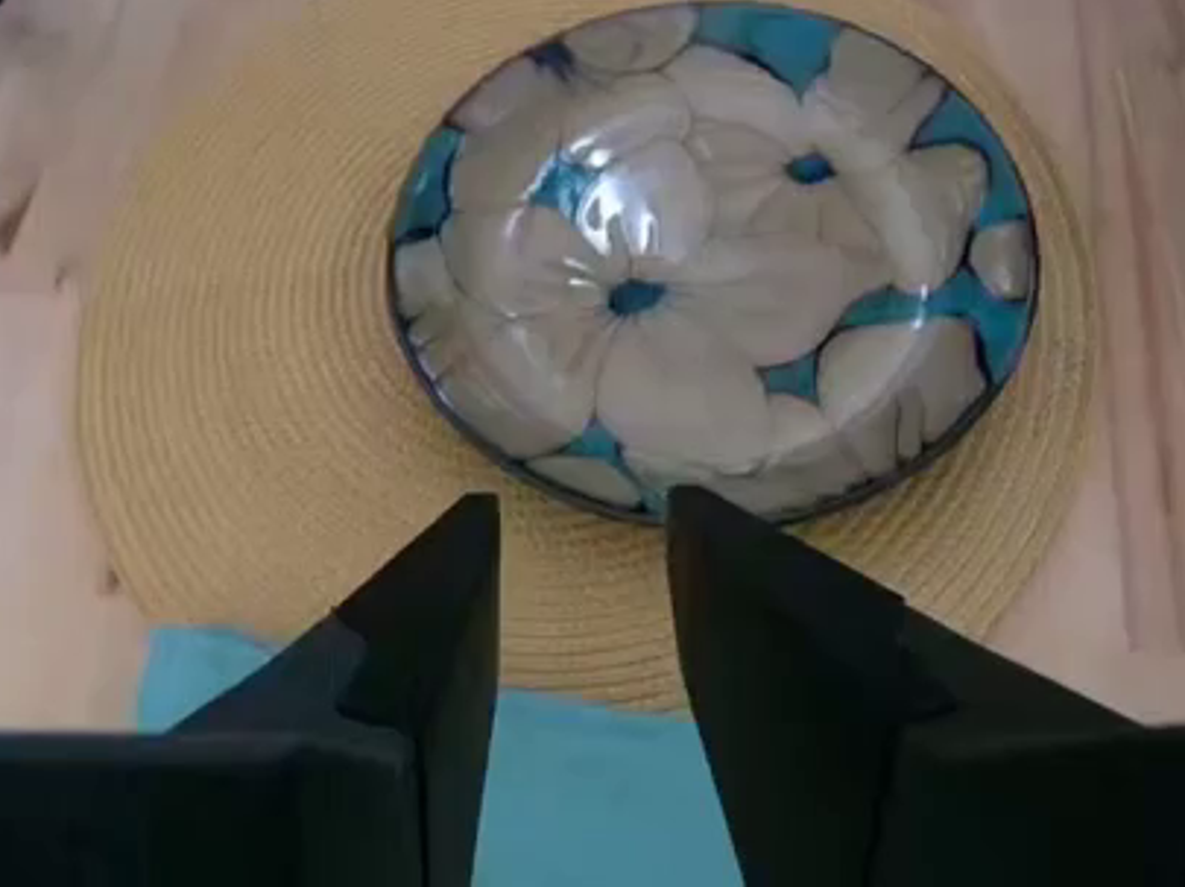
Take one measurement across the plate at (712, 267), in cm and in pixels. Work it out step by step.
Physical span: about 21.3 cm
Edge pixels: (387, 262), (1037, 262)
Span in pixels = 1037 - 387 = 650 px
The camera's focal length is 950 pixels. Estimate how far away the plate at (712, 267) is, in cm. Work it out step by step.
Depth = focal length * physical span / span in pixels = 950 * 21.3 / 650 = 31.1 cm
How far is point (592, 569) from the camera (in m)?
0.299
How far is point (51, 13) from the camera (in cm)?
47.7
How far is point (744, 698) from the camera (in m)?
0.080
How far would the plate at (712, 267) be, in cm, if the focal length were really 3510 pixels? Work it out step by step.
Depth = focal length * physical span / span in pixels = 3510 * 21.3 / 650 = 115.0 cm
